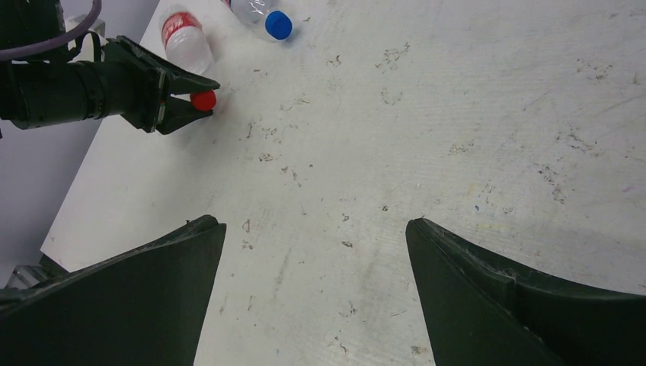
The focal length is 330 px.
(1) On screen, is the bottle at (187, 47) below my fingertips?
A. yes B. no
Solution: B
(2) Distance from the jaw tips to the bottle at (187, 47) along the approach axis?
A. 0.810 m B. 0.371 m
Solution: B
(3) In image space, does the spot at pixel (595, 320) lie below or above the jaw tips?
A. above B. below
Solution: B
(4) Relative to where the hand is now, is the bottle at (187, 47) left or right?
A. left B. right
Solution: A
